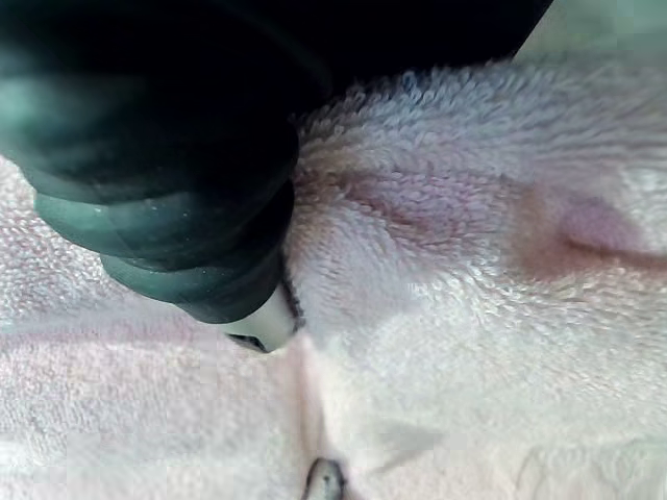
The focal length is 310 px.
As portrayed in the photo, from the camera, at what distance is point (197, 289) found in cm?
6.1

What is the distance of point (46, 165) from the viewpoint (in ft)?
0.14

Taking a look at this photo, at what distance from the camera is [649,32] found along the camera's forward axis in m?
0.07

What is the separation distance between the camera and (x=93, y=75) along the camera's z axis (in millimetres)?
36

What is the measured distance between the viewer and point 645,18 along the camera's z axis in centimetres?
6.4

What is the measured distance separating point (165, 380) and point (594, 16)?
0.492 ft

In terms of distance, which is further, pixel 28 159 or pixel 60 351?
pixel 60 351

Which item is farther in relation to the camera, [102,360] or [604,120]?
[102,360]

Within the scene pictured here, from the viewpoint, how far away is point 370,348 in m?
0.09

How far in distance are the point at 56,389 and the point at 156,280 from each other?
3.20 inches

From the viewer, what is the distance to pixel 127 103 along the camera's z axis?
0.127 feet

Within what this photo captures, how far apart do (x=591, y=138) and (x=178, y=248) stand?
93 mm

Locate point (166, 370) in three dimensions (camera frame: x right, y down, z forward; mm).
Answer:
(-53, 36, 106)

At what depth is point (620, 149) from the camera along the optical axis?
7.5 centimetres

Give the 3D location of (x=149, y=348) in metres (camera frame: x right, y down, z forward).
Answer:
(-0.057, 0.028, 0.103)

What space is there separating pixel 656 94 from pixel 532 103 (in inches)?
1.06

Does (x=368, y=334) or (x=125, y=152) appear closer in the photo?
(x=125, y=152)
